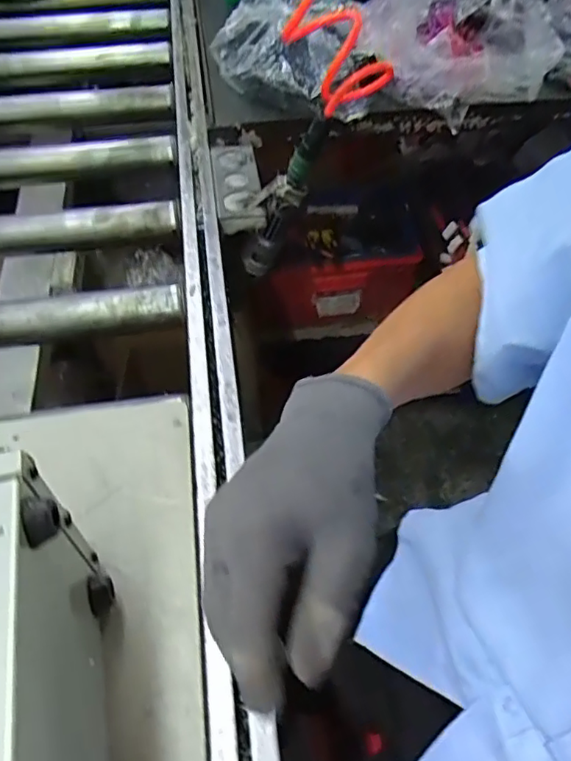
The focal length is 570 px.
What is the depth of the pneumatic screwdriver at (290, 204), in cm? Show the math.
Edges: (323, 114), (246, 273)
Actual size parallel to the image plane ≈ 20.7 cm
Apparent size = √((323 − 246)² + (273 − 114)²) = 177 px
Distance = focal length × actual size / apparent size = 570 × 20.7 / 177 = 66.7 cm
